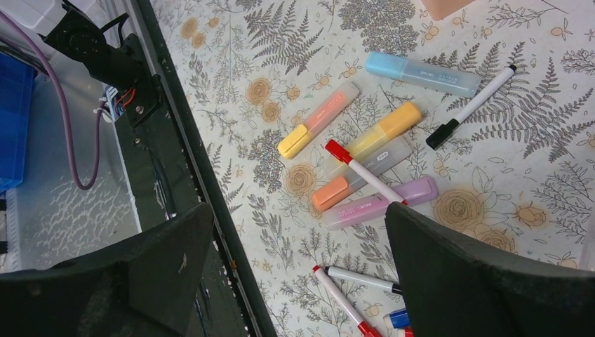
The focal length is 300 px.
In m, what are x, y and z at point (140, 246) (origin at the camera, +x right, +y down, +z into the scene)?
(-0.048, 0.022, 0.090)

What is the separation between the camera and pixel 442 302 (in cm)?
9.0

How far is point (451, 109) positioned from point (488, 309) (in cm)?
27.9

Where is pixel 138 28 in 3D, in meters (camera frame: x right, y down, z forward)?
(-0.315, -0.279, 0.585)

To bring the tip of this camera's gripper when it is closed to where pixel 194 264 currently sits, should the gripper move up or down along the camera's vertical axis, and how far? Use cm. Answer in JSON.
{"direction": "down", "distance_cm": 1.9}

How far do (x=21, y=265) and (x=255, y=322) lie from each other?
56.3 cm

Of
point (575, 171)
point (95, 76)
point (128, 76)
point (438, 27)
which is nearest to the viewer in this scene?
point (575, 171)

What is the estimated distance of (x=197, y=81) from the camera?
48.5 cm

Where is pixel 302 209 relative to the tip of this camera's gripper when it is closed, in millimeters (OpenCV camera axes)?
(4, 26, 207)

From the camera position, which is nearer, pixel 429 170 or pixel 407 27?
pixel 429 170

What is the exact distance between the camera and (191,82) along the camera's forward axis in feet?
1.608

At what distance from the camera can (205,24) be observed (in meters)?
0.506

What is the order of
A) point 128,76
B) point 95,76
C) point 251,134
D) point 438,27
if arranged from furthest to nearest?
point 128,76 > point 95,76 > point 251,134 > point 438,27

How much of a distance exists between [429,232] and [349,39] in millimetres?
332

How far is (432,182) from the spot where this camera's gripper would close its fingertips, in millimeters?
191

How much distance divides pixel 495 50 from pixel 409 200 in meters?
0.173

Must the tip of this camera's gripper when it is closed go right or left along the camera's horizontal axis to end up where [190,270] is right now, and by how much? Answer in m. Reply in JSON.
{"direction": "left", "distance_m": 0.043}

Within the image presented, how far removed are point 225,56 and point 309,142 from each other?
0.704 ft

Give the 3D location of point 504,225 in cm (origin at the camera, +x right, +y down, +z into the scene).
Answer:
(18.1, 4.7, 26.7)

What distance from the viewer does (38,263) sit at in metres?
0.578

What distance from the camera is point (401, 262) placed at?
12.7cm

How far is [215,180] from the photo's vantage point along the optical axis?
42.9 centimetres

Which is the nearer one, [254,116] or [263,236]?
[263,236]

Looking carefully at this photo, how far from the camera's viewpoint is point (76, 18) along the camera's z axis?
0.427 metres

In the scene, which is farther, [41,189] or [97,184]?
[41,189]

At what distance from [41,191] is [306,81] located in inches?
24.55

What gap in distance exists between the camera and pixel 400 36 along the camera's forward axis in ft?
1.136
